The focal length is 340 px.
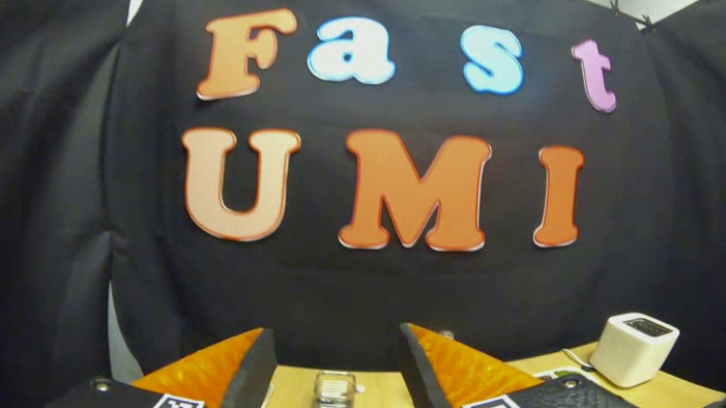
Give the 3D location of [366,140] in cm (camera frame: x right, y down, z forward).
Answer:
(0.9, -17.3, 78.1)

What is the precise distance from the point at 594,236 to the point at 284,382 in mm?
917

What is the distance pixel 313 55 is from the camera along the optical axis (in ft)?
2.449

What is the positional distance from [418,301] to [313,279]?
28.2 centimetres

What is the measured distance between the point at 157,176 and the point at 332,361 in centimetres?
76.1

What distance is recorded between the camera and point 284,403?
1.848ft

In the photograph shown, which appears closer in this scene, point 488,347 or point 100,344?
point 100,344

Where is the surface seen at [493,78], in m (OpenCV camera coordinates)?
(0.348, -0.359, 0.757)

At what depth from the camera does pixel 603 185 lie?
2.503ft

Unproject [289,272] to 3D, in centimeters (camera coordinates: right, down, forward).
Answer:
(-18.7, 20.6, 83.0)

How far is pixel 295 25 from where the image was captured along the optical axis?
0.736 metres

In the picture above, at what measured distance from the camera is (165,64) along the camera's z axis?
28.68 inches

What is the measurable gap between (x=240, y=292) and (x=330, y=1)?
941 millimetres

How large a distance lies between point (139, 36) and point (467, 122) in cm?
98.5

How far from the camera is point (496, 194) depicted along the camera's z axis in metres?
0.782

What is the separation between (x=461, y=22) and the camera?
747 millimetres

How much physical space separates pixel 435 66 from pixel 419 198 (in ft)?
1.254

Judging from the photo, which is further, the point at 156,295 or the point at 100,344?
the point at 156,295

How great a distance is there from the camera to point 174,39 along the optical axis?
71.6 centimetres

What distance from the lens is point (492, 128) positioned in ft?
2.520
